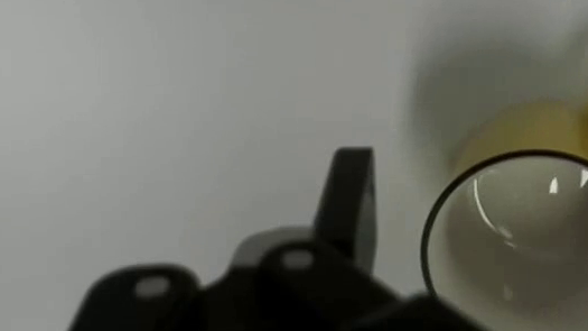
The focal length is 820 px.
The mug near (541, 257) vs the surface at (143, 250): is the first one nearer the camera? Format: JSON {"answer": true}
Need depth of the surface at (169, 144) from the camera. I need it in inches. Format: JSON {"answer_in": 17.3}
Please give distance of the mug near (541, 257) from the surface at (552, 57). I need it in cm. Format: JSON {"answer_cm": 9.9}
